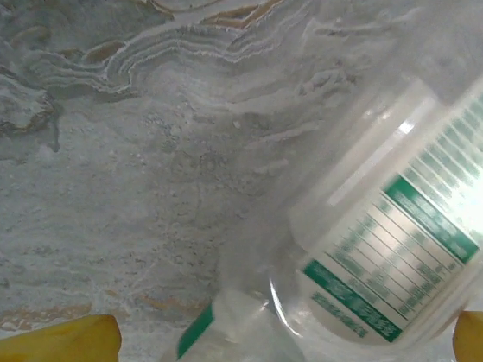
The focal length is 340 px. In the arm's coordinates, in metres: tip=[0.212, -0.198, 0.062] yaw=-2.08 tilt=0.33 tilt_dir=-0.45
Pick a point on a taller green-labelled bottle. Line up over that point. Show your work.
Taller green-labelled bottle: pixel (359, 258)
Going straight down, the gripper lands at: (286, 278)
Offset right in the image: about 0.017 m
Offset up in the image: about 0.025 m
Image right, in the arm's axes = (cos(yaw), sin(yaw)) = (cos(-2.08), sin(-2.08)) = (-0.487, -0.873)
Image up, in the arm's axes = (-sin(yaw), cos(yaw)) = (0.873, -0.487)
Move = offset right * image right + offset up * image up = 0.017 * (-0.487, -0.873) + 0.025 * (0.873, -0.487) = (0.014, -0.027) m
Goal = tip + move = (0.212, -0.198) + (0.014, -0.027) = (0.226, -0.225) m
Distance to move = sqrt(0.014^2 + (-0.027)^2) = 0.030 m
Already lined up (within 0.02 m)? 0.030 >= 0.02, so no
